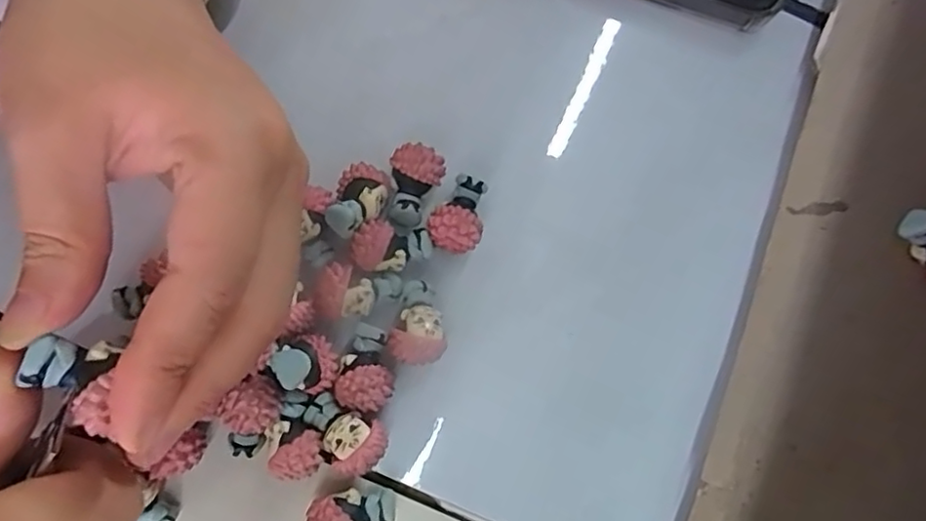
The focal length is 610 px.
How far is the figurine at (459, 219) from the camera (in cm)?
22.6
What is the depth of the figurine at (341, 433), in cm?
20.7
